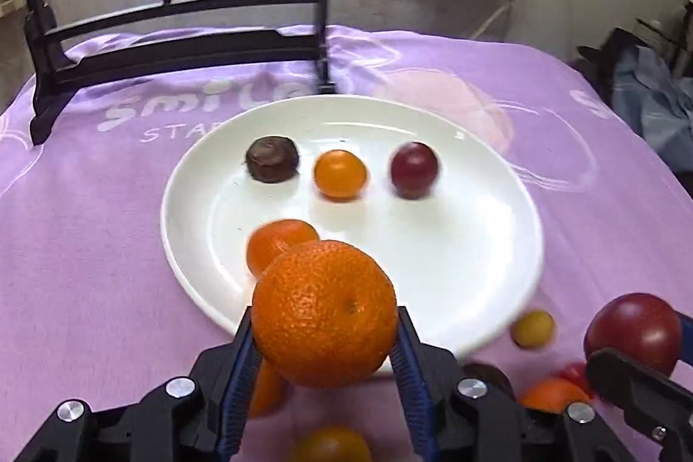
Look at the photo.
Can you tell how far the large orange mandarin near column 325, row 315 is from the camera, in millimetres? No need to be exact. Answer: 96 millimetres
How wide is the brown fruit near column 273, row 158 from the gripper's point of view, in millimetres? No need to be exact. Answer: 41 millimetres
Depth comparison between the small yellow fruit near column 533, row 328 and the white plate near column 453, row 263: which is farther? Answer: The white plate
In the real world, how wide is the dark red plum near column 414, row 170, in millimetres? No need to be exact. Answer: 37 millimetres
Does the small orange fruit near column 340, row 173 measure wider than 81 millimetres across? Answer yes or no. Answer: No
